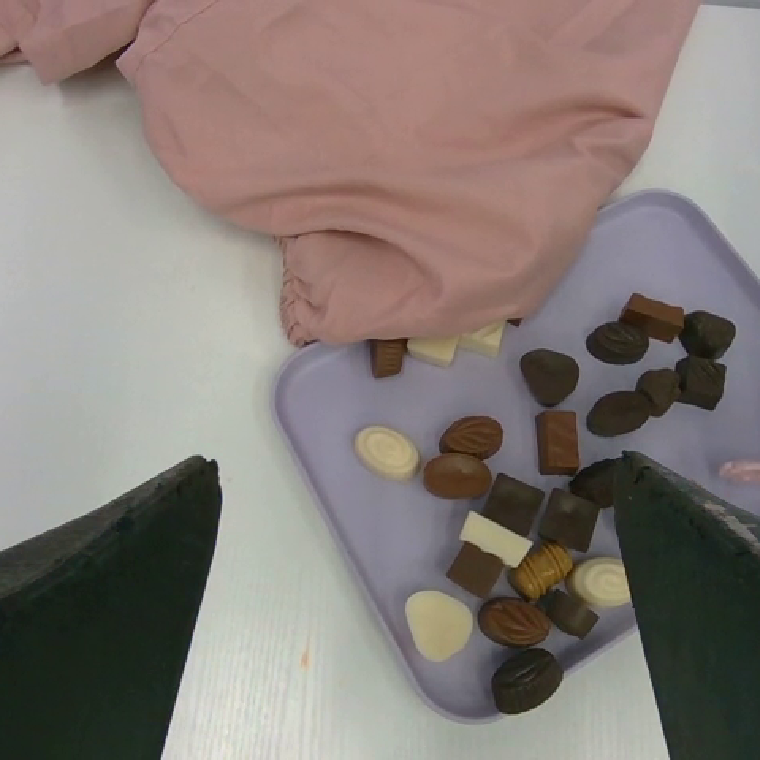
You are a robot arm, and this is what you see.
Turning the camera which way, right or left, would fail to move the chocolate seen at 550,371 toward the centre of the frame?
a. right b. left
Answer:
b. left
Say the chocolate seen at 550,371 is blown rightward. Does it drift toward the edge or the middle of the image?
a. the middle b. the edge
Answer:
b. the edge
